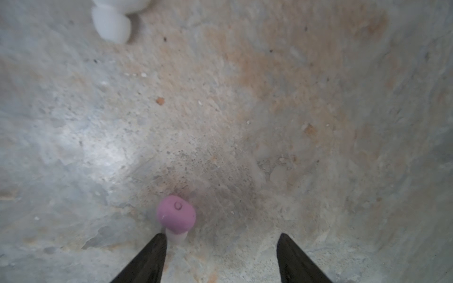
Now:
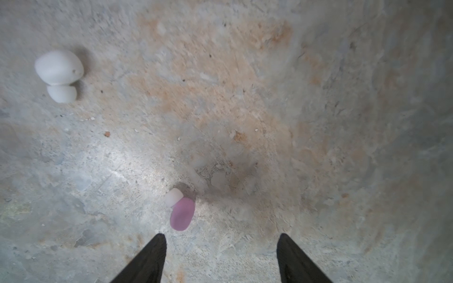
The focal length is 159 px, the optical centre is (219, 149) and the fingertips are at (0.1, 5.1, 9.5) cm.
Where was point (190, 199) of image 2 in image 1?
[243, 194]
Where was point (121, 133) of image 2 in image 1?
[179, 103]
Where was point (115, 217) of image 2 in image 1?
[148, 211]
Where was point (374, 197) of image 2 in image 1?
[398, 202]
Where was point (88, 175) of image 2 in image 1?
[122, 153]
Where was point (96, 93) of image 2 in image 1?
[157, 39]
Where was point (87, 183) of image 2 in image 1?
[118, 165]
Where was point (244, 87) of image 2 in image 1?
[329, 75]
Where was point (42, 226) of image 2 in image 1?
[34, 219]
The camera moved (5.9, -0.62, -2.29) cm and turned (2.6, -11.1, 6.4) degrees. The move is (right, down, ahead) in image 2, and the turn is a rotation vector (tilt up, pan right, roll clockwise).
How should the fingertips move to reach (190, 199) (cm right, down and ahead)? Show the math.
Same point in image 1: (243, 194)
Lens distortion: small
With the camera's turn undone = (243, 194) rotated by (-2.6, 11.1, -6.4) degrees = (282, 200)
Parallax in x = 282 - 190 = 92 px
Pixels from centre = 282 - 219 = 63 px
Depth = (focal length · move right - pixels from centre · move ahead) / parallax = (159 · 5.9 - 63 · (-2.29)) / 92 = (938.1 - (-144.27)) / 92 = 1082.37 / 92 = 11.8 cm
Right of the camera ≈ -2.1 cm
Down from the camera ≈ 3.4 cm
Offset = (right, down, depth) - fingertips = (-2.1, 3.4, 11.8) - (0.1, 5.1, 9.5) = (-2.2, -1.7, 2.3) cm
Between the fingers? no
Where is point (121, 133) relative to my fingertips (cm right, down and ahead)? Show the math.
Same point in image 1: (179, 103)
Lens distortion: small
With the camera's turn undone = (179, 103) rotated by (-2.6, 11.1, -6.4) degrees = (207, 115)
Parallax in x = 207 - 121 = 86 px
Pixels from centre = 207 - 219 = -12 px
Depth = (focal length · move right - pixels from centre · move ahead) / parallax = (159 · 5.9 - (-12) · (-2.29)) / 86 = (938.1 - 27.48) / 86 = 910.62 / 86 = 10.6 cm
Right of the camera = (x - centre x) · depth / focal length = (121 - 219) · 10.6 / 159 = -6.5 cm
Down from the camera = (y - centre y) · depth / focal length = (133 - 149) · 10.6 / 159 = -1.1 cm
Offset = (right, down, depth) - fingertips = (-6.5, -1.1, 10.6) - (0.1, 5.1, 9.5) = (-6.6, -6.2, 1.1) cm
Between the fingers? no
